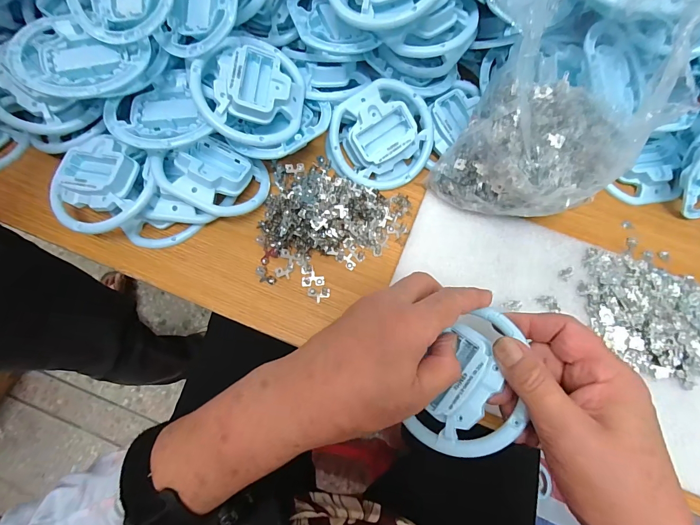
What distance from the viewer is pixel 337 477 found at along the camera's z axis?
3.122 ft

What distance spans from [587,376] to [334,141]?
0.926 feet

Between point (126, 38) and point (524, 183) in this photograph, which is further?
point (126, 38)

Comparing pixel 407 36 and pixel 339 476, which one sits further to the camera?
pixel 339 476

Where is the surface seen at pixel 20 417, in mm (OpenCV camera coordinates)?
(-970, 458, 1015)

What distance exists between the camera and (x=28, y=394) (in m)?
1.061

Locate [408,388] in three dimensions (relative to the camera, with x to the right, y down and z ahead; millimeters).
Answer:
(34, 72, 198)

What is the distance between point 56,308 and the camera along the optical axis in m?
0.492

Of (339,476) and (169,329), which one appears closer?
(339,476)

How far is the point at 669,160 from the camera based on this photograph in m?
0.379

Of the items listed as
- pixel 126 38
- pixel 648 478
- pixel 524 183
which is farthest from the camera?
pixel 126 38

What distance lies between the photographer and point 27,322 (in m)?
0.445

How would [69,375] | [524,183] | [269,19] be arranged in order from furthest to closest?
[69,375], [269,19], [524,183]

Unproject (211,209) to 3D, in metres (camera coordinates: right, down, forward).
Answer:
(-0.125, -0.048, 0.312)

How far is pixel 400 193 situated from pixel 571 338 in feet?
0.688

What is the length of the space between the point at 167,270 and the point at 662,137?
53.2cm

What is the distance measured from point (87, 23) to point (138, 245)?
19.7 centimetres

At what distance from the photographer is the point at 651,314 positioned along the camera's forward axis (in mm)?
312

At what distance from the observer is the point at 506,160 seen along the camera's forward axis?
27.4 cm

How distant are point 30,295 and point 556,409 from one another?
0.577 meters

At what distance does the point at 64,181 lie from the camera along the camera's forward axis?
0.984 ft

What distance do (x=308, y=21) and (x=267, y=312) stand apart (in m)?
0.287

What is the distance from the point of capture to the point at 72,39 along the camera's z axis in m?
0.311
